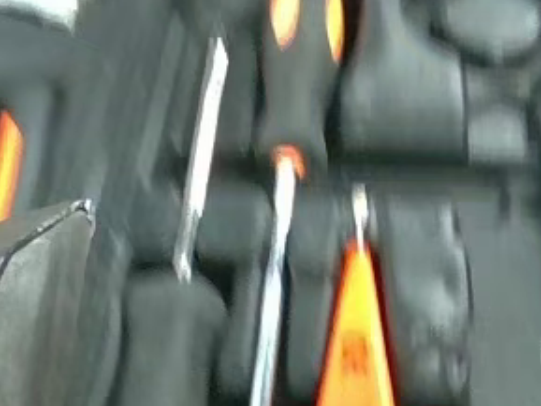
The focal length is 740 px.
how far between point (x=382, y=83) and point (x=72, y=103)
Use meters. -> Point (x=382, y=83) and point (x=72, y=103) are 0.088 m apart.
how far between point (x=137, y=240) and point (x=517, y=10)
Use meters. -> Point (x=137, y=240) and point (x=517, y=10) are 0.142 m apart.
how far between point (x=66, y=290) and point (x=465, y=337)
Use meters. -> Point (x=66, y=290) and point (x=465, y=337) are 0.114 m apart.
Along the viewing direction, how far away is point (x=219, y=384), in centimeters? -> Measured from the camera, point (x=219, y=384) is 16.6 cm away.
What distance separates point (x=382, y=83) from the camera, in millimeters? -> Point (x=382, y=83) sits 210 mm from the camera.
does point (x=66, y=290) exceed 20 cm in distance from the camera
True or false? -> false
